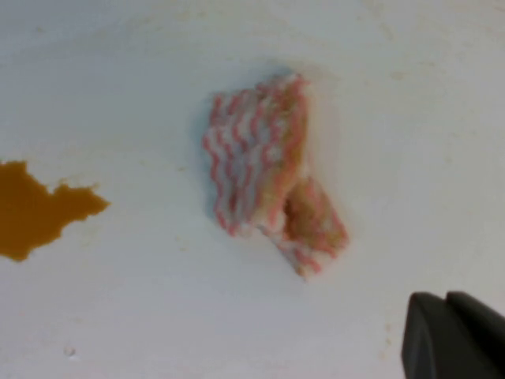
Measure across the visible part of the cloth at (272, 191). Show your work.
Physical size ~ 12.4 cm
Edge pixels: (246, 89), (291, 264)
Size in pixels = sqrt((291 - 246)**2 + (264 - 89)**2) = 181 px
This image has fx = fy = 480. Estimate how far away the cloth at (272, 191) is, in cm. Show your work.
Distance = focal length * physical size / size in pixels = 480 * 12.4 / 181 = 32.9 cm
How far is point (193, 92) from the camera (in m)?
0.345
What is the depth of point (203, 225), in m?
0.329
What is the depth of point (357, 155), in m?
0.314
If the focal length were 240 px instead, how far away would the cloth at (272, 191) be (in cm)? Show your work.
Distance = focal length * physical size / size in pixels = 240 * 12.4 / 181 = 16.4 cm
